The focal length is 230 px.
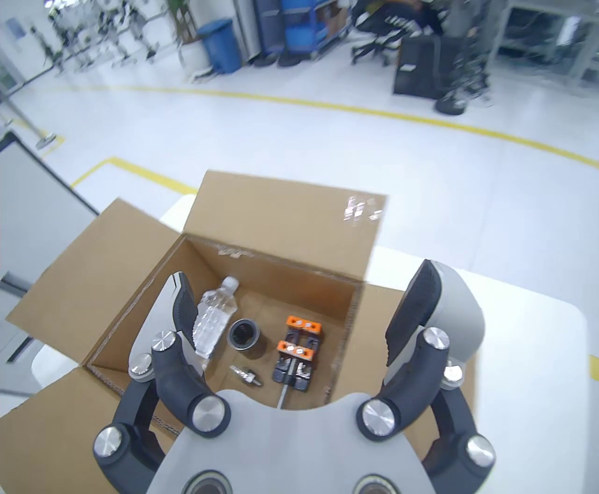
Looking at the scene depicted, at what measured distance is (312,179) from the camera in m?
1.57

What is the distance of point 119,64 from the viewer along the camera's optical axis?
143.96 inches

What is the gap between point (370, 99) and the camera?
2.09m

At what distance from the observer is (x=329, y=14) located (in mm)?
2628

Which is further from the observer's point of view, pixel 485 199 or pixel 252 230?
pixel 485 199

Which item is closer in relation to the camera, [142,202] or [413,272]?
[413,272]

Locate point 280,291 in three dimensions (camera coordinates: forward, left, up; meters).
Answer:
(0.400, 0.031, -0.074)

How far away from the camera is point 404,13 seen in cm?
198.2

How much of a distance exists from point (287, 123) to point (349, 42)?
2268 mm

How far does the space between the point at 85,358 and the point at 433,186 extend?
1.66 metres

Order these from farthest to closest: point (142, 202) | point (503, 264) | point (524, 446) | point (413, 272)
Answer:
point (142, 202)
point (503, 264)
point (413, 272)
point (524, 446)

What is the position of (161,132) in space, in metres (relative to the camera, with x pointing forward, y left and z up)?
(2.207, 1.358, 1.170)

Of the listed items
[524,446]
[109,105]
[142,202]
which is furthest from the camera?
[109,105]

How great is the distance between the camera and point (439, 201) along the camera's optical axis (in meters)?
1.32

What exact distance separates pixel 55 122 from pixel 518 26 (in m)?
5.82

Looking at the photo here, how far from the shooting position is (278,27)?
8.694 ft

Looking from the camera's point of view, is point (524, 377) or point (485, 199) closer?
point (524, 377)

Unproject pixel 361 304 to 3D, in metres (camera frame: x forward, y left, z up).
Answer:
(0.263, -0.073, -0.063)

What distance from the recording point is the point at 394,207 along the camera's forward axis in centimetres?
134.5

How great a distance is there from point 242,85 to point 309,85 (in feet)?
2.69

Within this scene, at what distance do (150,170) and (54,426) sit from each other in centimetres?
208.8

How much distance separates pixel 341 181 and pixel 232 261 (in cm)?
130.7

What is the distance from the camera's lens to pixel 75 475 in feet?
0.61
